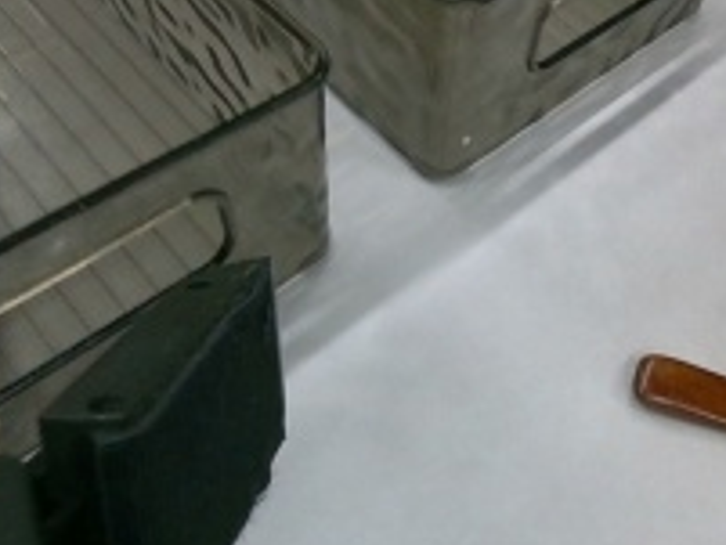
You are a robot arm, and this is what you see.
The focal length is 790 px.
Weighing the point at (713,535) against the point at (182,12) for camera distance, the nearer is the point at (713,535).
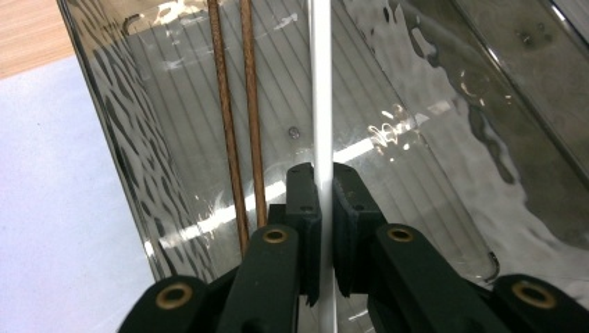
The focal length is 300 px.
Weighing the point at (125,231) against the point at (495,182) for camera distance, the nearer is the point at (495,182).
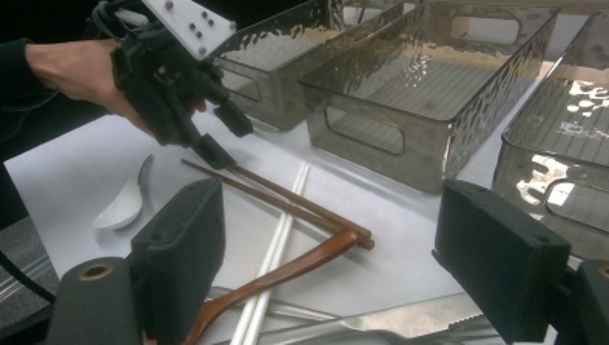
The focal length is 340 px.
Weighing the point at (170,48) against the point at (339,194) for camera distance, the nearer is the point at (170,48).
